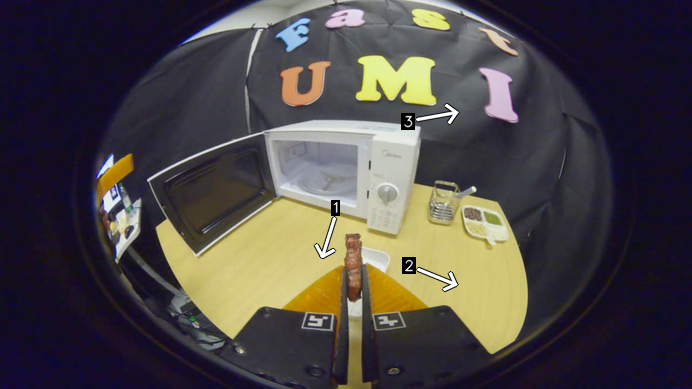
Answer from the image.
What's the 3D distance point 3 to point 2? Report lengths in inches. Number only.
26.5
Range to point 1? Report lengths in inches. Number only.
14.1
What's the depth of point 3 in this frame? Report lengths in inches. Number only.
20.2
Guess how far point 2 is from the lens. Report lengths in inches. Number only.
10.4
